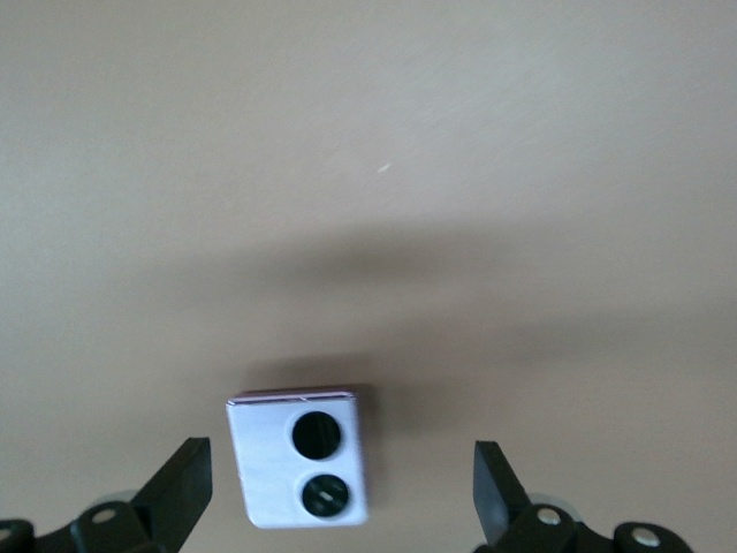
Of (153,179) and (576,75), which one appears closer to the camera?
(576,75)

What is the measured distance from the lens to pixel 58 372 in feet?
0.917

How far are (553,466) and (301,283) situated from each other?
18.5 centimetres

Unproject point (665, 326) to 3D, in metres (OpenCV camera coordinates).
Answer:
(0.162, 0.025, 0.244)

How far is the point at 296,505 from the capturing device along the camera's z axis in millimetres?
268

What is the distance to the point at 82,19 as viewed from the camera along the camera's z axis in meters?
0.234

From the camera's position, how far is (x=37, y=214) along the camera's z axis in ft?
0.849

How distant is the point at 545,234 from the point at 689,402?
0.129m

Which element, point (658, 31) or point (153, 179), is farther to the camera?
point (153, 179)

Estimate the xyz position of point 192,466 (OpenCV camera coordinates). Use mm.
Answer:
(-55, 57, 136)

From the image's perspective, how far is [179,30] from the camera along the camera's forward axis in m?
0.232

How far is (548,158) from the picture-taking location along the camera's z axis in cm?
23.1

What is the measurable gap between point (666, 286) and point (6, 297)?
1.263 feet

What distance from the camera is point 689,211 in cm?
23.1

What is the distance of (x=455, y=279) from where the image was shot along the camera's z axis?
248 millimetres

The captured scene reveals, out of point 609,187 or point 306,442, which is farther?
point 306,442

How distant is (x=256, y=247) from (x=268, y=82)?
0.289ft
